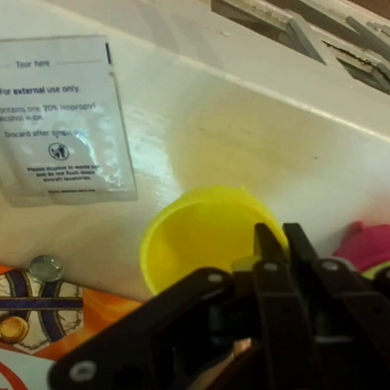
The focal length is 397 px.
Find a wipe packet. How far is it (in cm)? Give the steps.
Location: (44, 118)
Endpoints: (25, 38), (57, 203)
Apparent span = sqrt((57 - 25)^2 + (203 - 38)^2) = 168 px
Real span: about 7.7 cm
Distance = focal length * real span / apparent span = 397 * 7.7 / 168 = 18.2 cm
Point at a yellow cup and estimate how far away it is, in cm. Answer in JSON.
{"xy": [195, 233], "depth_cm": 18.7}
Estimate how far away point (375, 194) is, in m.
0.195
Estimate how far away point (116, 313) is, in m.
0.228
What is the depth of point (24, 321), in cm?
20.4
